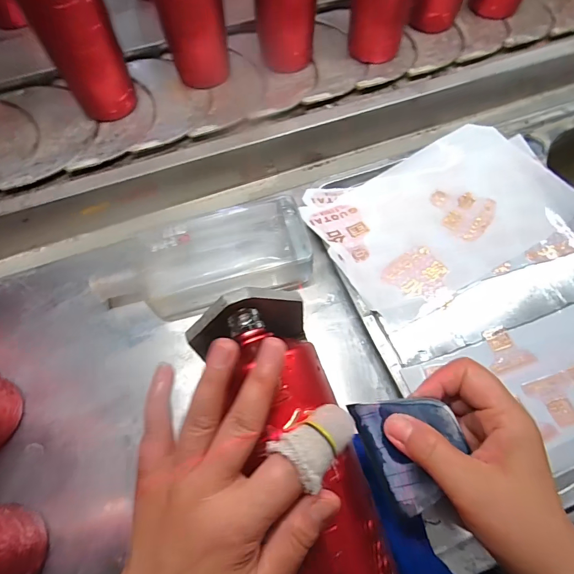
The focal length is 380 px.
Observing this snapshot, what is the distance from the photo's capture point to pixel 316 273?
421 mm

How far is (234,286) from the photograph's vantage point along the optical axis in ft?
1.271

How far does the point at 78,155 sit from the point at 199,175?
0.150 m

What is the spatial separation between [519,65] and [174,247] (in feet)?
1.668

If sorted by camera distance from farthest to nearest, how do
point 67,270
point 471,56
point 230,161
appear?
point 471,56
point 230,161
point 67,270

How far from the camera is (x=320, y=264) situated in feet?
1.395

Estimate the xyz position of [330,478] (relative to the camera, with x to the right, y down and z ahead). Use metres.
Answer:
(0.027, 0.119, 0.234)

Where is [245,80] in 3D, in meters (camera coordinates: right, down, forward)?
(-0.058, -0.289, 0.528)

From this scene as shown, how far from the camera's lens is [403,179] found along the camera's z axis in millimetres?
463

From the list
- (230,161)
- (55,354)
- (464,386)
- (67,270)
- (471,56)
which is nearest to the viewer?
(464,386)

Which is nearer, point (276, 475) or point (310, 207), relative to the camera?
point (276, 475)

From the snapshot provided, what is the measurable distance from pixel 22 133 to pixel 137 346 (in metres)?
0.338

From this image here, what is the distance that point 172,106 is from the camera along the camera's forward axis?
506mm

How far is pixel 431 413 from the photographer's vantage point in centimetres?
23.1

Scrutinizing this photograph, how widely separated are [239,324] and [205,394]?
0.246 ft

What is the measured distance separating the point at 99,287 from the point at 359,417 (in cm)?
28.3

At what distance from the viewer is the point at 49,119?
503 mm

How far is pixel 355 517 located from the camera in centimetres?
22.6

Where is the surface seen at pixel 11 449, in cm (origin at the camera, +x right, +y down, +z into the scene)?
(-25.3, 14.9, 34.5)

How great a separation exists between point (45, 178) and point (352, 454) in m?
0.458

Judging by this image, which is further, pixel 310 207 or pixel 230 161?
pixel 230 161

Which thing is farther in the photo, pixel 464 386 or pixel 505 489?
pixel 464 386

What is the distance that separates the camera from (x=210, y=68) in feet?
1.644
